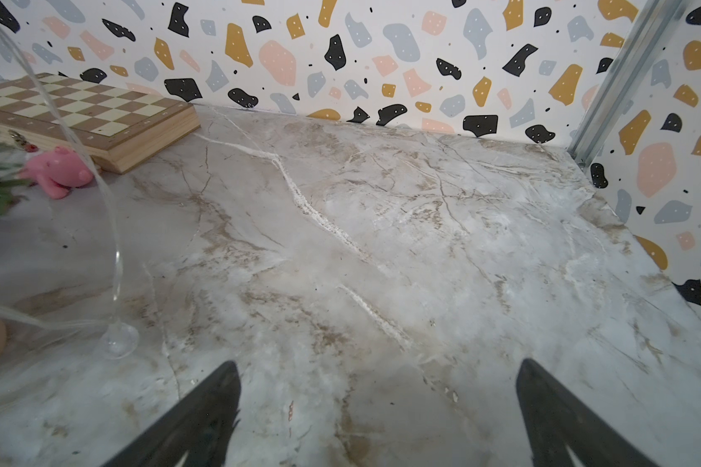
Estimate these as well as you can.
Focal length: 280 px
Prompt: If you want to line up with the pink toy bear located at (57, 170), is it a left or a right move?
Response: left

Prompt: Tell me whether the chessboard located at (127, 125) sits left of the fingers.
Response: yes

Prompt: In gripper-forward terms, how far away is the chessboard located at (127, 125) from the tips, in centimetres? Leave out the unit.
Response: 25.4

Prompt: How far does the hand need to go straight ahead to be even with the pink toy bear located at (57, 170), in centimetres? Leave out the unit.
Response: 18.7

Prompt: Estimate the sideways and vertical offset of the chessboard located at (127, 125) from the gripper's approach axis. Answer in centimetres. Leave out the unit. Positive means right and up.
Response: [-28.1, 3.2]

